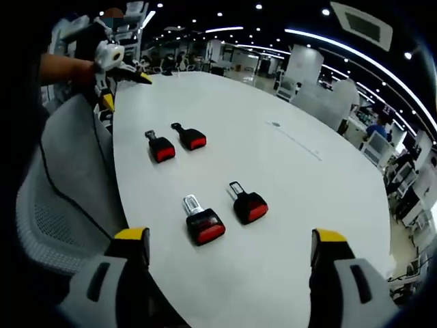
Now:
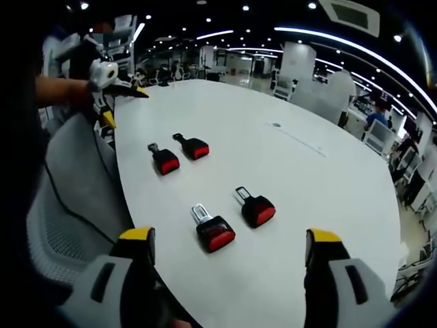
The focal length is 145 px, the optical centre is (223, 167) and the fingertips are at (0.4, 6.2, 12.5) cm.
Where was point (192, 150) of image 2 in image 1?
[189, 140]
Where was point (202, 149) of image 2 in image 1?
[199, 141]
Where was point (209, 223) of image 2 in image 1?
[199, 215]
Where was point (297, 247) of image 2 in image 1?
[289, 248]
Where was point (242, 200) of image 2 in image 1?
[235, 195]
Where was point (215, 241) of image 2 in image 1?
[204, 234]
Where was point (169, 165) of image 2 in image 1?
[165, 153]
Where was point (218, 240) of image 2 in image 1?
[207, 234]
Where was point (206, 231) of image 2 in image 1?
[196, 223]
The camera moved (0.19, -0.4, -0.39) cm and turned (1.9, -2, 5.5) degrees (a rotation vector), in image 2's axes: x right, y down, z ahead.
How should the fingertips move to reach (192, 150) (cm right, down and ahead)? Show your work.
In image 1: (189, 140)
Lens distortion: small
With the camera's turn undone = (189, 140) rotated by (-1.9, 2, -5.5) degrees = (192, 148)
Shift in y = 148 − 150 = -2 px, too small to triangulate
Estimated depth ≈ 35.2 cm
Right of the camera = (x − centre x) × depth ÷ focal length = (192 − 223) × 35.2 ÷ 145 = -7.5 cm
Down from the camera = (y − centre y) × depth ÷ focal length = (150 − 167) × 35.2 ÷ 145 = -4.1 cm
Offset = (right, down, depth) − fingertips = (-7.5, -4.1, 35.2) − (0.4, 6.2, 12.5) = (-7.9, -10.3, 22.7) cm
If I closed now, would that point be between the fingertips? no
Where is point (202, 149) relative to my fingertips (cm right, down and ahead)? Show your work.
In image 1: (199, 141)
Lens distortion: small
With the camera's turn undone = (199, 141) rotated by (-1.9, 2, -5.5) degrees = (202, 148)
Shift in y = 148 − 149 = -1 px, too small to triangulate
Estimated depth ≈ 36.3 cm
Right of the camera ≈ -5.3 cm
Down from the camera ≈ -4.3 cm
Offset = (right, down, depth) − fingertips = (-5.3, -4.3, 36.3) − (0.4, 6.2, 12.5) = (-5.7, -10.5, 23.8) cm
If I closed now, would that point be between the fingertips? no
